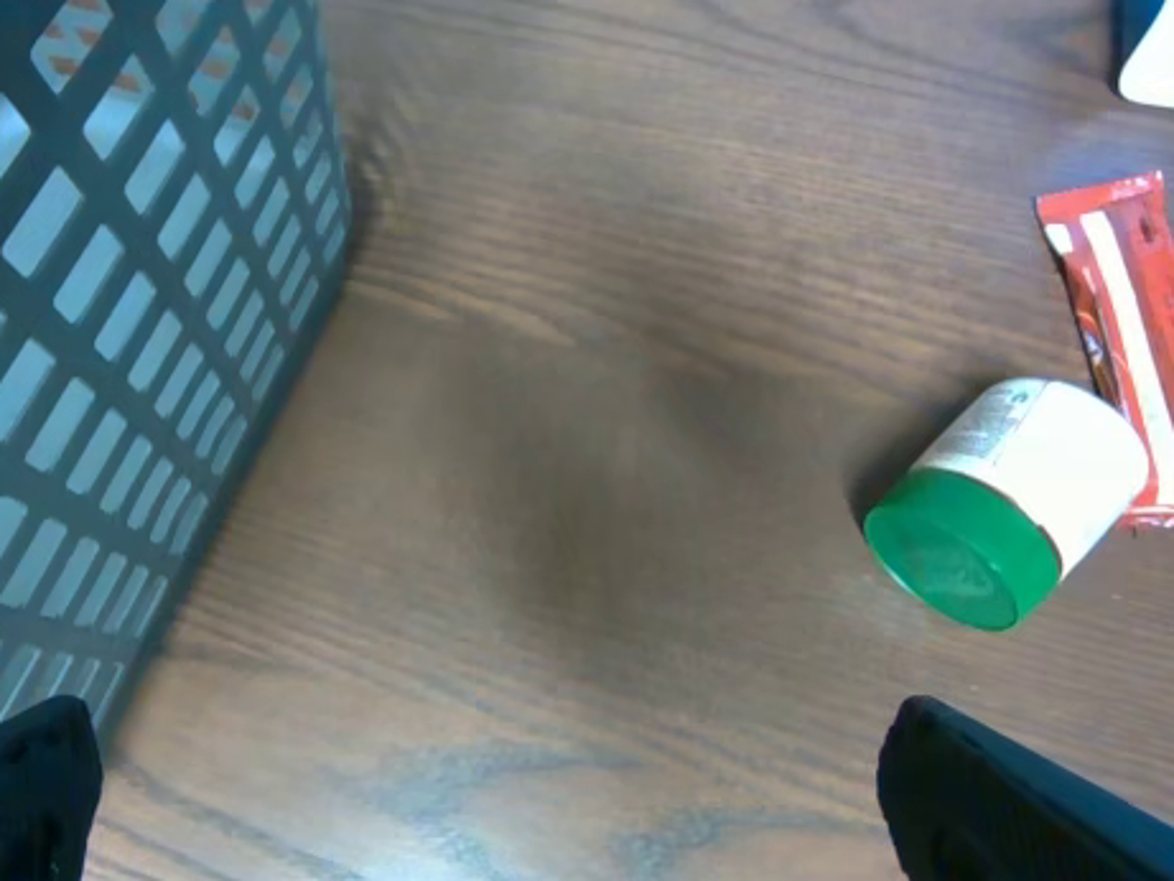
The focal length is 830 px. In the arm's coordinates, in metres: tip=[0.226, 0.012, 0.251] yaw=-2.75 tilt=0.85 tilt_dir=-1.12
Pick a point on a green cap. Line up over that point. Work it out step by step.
Green cap: pixel (953, 538)
Where the gripper would land: (515, 775)
Error right in the picture ~ 0.161 m
Error up in the picture ~ 0.082 m
Picture right, in the arm's axes = (cos(yaw), sin(yaw)) = (cos(-2.75), sin(-2.75)) = (-0.924, -0.382)
Picture up, in the arm's axes = (-sin(yaw), cos(yaw)) = (0.382, -0.924)
Move = error right * picture right + error up * picture up = 0.161 * (-0.924, -0.382) + 0.082 * (0.382, -0.924) = (-0.117, -0.137) m
Target = tip + move = (0.226, 0.012) + (-0.117, -0.137) = (0.109, -0.125) m
Length of the move = sqrt((-0.117)**2 + (-0.137)**2) = 0.180 m
Lined up already (within 0.02 m)? 0.180 >= 0.02, so no
